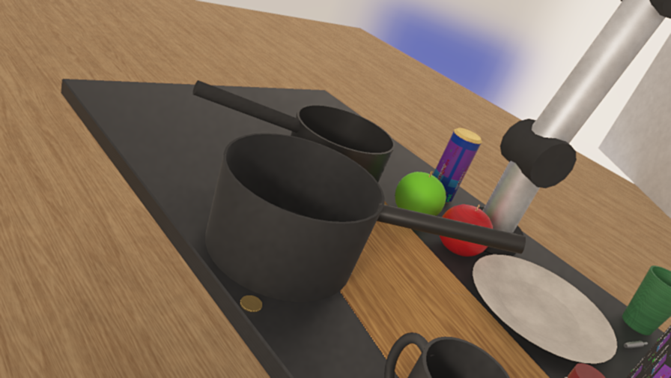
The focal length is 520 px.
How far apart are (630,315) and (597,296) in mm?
60

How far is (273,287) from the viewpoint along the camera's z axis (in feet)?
1.895

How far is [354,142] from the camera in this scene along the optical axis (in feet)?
3.094

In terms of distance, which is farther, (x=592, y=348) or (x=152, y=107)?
(x=152, y=107)

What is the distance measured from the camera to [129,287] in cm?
156.2

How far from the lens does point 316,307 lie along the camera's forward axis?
1.960 feet

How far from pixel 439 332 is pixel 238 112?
1.923ft

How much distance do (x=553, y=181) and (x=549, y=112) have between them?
0.106m

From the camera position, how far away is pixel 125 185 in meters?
2.000

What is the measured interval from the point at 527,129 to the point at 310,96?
22.51 inches

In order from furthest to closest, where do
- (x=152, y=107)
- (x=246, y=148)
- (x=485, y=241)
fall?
(x=152, y=107)
(x=246, y=148)
(x=485, y=241)

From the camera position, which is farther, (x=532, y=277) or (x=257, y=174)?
(x=532, y=277)

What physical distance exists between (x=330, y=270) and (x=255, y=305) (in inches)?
3.59

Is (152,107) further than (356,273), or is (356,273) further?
(152,107)

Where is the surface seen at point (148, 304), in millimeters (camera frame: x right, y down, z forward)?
(-553, 342, 1529)

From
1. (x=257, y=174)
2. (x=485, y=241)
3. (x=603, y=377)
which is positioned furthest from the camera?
(x=257, y=174)

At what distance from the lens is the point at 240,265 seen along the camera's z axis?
1.891 feet

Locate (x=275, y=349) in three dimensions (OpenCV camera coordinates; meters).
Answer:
(-0.061, 0.162, 0.523)

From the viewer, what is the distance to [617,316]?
2.661 feet

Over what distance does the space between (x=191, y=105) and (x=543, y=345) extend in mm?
708

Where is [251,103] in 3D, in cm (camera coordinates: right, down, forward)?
(-12.4, -12.6, 76.9)

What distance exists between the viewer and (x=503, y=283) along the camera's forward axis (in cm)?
77.2

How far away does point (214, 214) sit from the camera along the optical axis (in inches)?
23.59
